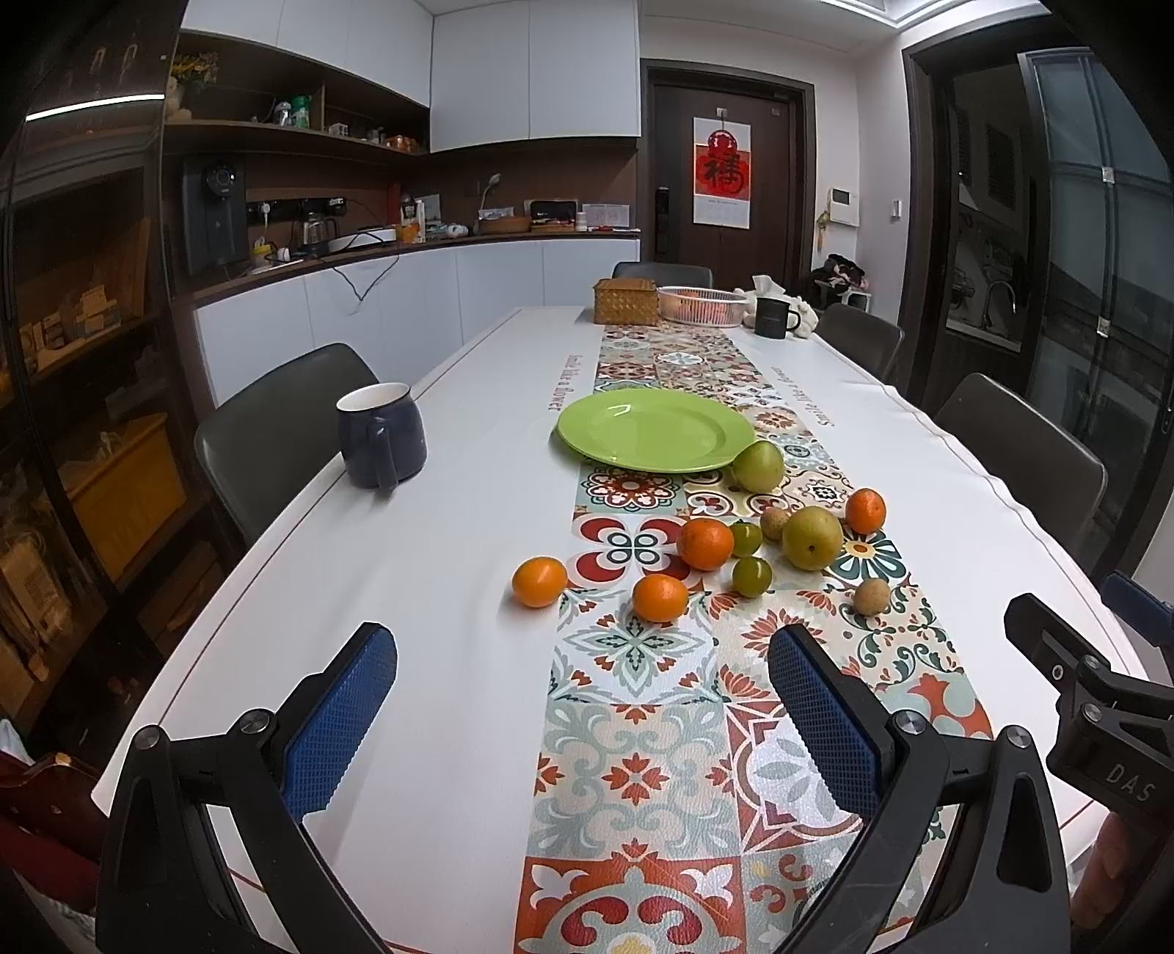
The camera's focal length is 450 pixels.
Work out how far the dark mug at x=381, y=428 is from the camera's viewpoint. Report lengths in millimeters.
Answer:
Approx. 376 mm
Give me the width of the orange at x=540, y=577, please. Report lengths in millimeters.
Answer:
Approx. 31 mm
From this vantage point, how far off is the green plate in millimeters?
Answer:
Approx. 519 mm
